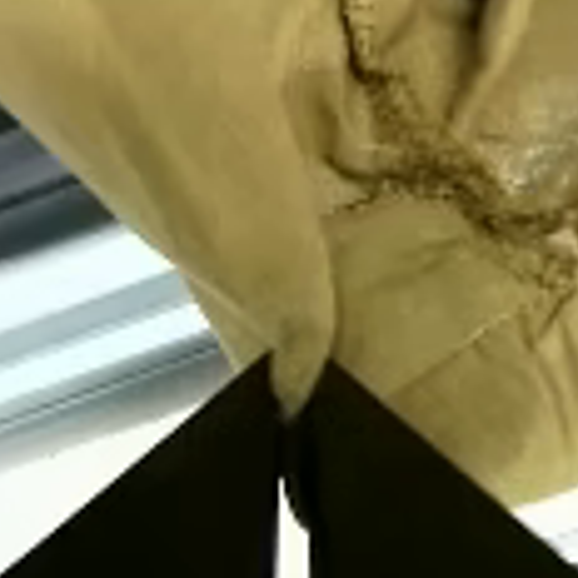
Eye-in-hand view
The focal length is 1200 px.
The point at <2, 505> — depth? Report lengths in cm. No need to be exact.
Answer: Estimated at 25 centimetres.
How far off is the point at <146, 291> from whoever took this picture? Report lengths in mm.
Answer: Estimated at 232 millimetres.
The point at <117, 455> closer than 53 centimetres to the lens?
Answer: Yes
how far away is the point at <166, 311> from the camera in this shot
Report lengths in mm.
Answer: The depth is 235 millimetres.
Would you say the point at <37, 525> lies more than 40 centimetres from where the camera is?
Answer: No
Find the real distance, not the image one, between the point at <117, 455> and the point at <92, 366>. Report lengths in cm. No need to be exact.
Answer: approx 2 centimetres
